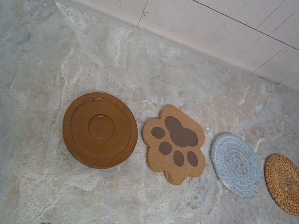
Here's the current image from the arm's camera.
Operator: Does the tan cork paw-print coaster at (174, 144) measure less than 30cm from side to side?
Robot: Yep
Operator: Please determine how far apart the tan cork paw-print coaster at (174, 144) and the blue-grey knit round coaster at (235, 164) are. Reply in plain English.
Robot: I get 12.3cm.
